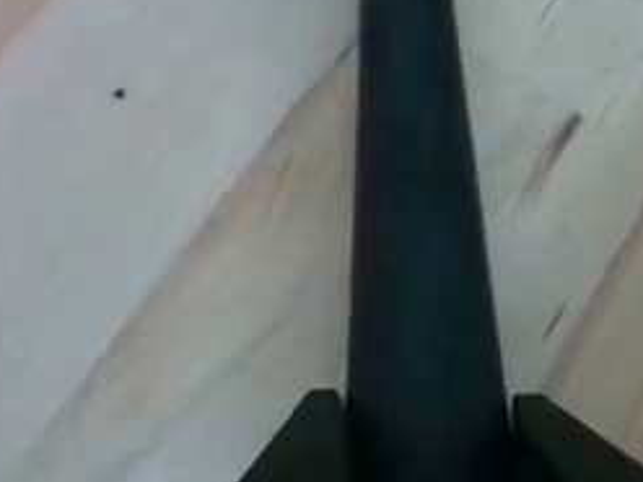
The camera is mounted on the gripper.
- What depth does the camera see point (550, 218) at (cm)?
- Estimated at 11.2cm.
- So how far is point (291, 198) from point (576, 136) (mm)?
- Around 40mm, point to point.
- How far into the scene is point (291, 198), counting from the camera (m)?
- Point (291, 198) sits about 0.114m away.
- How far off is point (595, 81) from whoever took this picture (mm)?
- Around 119mm.
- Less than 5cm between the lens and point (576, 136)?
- Nope.
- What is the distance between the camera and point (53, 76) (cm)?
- It's about 12.1cm away.
